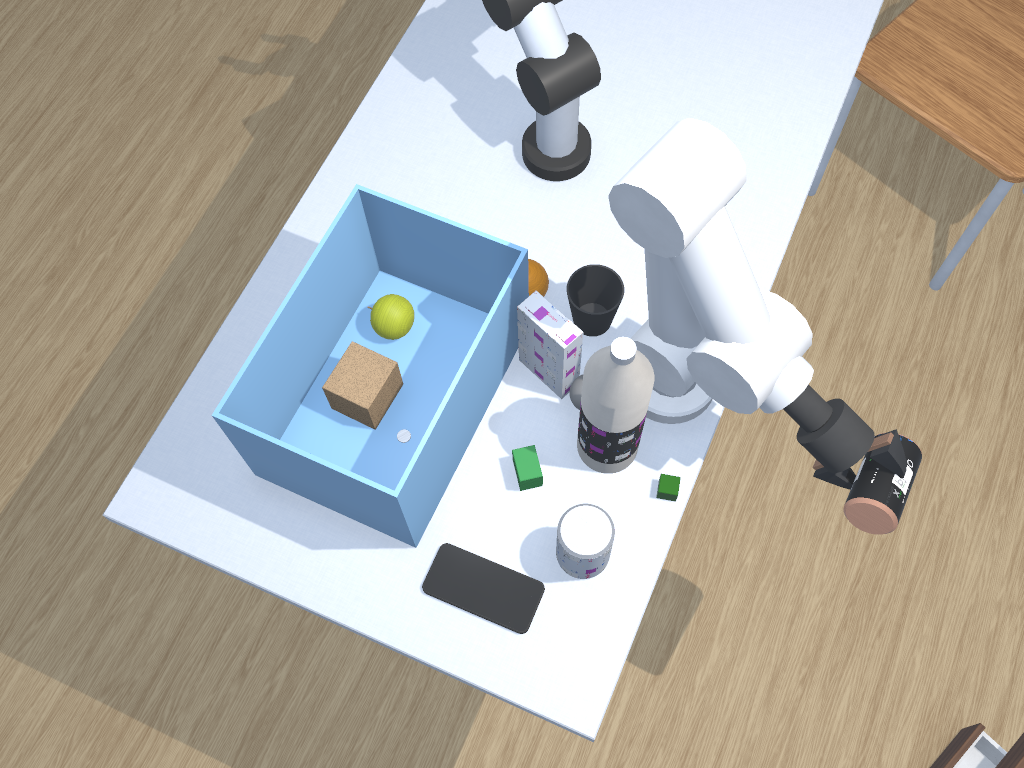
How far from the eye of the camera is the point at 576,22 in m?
1.836

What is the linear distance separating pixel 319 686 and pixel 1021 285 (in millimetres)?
1850

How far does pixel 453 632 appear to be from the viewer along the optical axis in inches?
54.89

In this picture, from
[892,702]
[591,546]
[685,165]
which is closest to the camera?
[685,165]

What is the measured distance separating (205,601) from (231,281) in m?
0.781

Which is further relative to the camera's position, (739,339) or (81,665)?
(81,665)

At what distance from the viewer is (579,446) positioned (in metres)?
1.470

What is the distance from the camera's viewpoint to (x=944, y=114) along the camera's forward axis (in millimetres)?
2121

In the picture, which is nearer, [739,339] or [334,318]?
[739,339]

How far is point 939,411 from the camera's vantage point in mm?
2345

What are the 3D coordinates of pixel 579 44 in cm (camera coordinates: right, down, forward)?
(9.8, -49.3, 151.2)

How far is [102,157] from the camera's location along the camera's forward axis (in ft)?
8.832

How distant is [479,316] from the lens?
1591mm

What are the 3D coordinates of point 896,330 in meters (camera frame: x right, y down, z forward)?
(0.898, -0.125, 2.432)

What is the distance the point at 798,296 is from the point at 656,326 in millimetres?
1240

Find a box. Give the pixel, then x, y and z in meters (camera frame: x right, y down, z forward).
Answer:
(363, 385), at (-0.209, 0.002, 1.462)

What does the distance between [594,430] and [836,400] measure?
306mm

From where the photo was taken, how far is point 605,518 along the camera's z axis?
134.2cm
